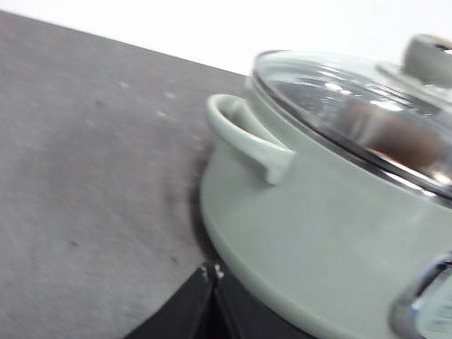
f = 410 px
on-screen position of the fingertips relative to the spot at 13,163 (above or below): below
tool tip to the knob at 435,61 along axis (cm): 16.0
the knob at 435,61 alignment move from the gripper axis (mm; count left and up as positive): -143, 59
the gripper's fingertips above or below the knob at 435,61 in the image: below
